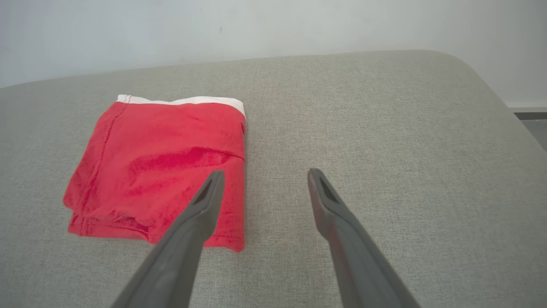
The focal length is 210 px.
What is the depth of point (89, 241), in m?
0.209
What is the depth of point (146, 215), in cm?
17.0
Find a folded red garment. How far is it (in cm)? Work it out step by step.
Location: (162, 162)
Endpoints: (75, 170), (244, 175)
Span in pixels = √((244 − 75)² + (175 − 170)²) = 169 px
Physical span ≈ 17.0 cm
Distance = focal length × physical span / span in pixels = 210 × 17.0 / 169 = 21.1 cm
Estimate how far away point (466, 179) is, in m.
0.218
